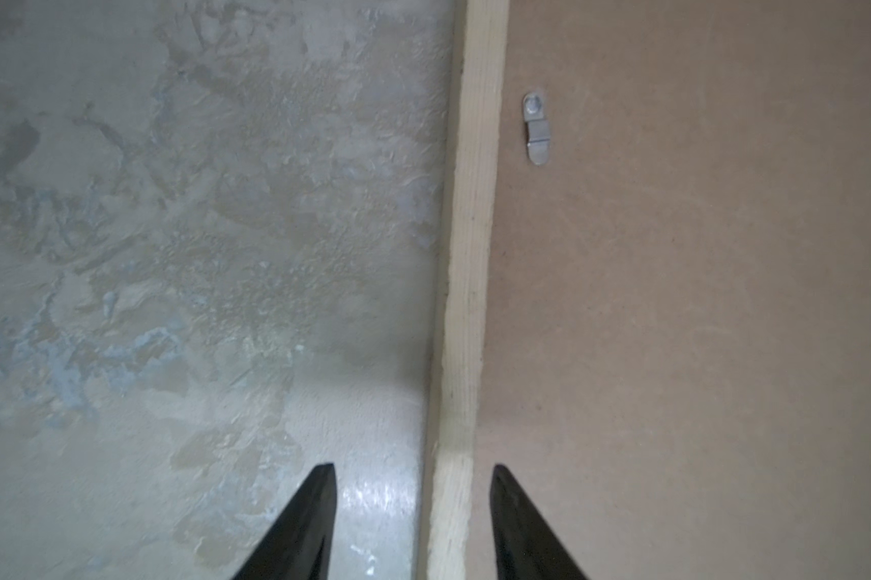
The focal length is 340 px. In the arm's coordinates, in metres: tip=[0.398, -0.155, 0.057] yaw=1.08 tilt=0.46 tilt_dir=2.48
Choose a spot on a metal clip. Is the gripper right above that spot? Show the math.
Metal clip: pixel (539, 129)
Spot straight below the gripper: (399, 425)
Gap right in the picture ≈ 0.054 m
Gap up in the picture ≈ 0.107 m
Picture right, in the arm's axes = (cos(yaw), sin(yaw)) = (cos(1.08), sin(1.08)) = (0.471, 0.882)
Picture up, in the arm's axes = (-sin(yaw), cos(yaw)) = (-0.882, 0.471)
Move = gap right * picture right + gap up * picture up = 0.054 * (0.471, 0.882) + 0.107 * (-0.882, 0.471) = (-0.069, 0.098) m
Target = tip + move = (0.398, -0.155) + (-0.069, 0.098) = (0.329, -0.057) m
Length of the move = sqrt((-0.069)^2 + 0.098^2) = 0.120 m
Lined up (within 0.02 m)? 0.120 >= 0.02, so no
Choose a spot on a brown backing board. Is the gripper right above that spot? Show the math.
Brown backing board: pixel (699, 415)
Spot straight below the gripper: (399, 425)
Gap right in the picture ≈ 0.124 m
Gap up in the picture ≈ 0.001 m
Picture right, in the arm's axes = (cos(yaw), sin(yaw)) = (cos(1.08), sin(1.08)) = (0.471, 0.882)
Picture up, in the arm's axes = (-sin(yaw), cos(yaw)) = (-0.882, 0.471)
Move = gap right * picture right + gap up * picture up = 0.124 * (0.471, 0.882) + 0.001 * (-0.882, 0.471) = (0.058, 0.110) m
Target = tip + move = (0.398, -0.155) + (0.058, 0.110) = (0.456, -0.045) m
Length of the move = sqrt(0.058^2 + 0.110^2) = 0.124 m
Lined up (within 0.02 m)? 0.124 >= 0.02, so no
